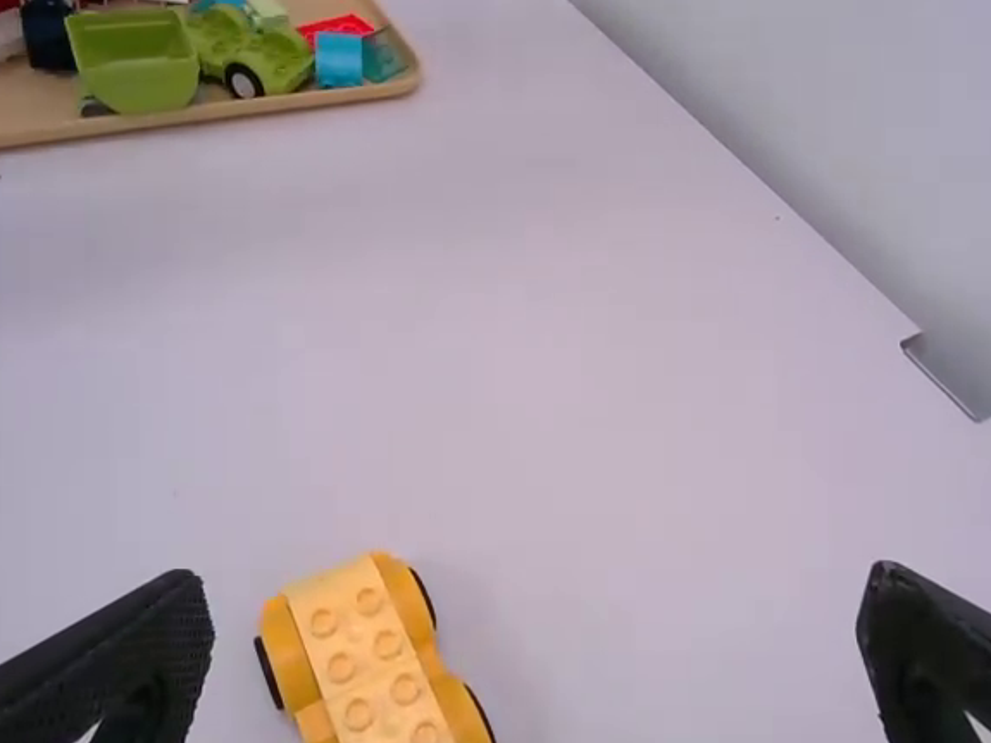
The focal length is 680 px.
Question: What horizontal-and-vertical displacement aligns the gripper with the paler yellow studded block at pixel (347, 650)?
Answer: Approximately 61 mm left and 112 mm down.

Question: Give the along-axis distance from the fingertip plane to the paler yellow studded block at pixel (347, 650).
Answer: Estimated 87 mm.

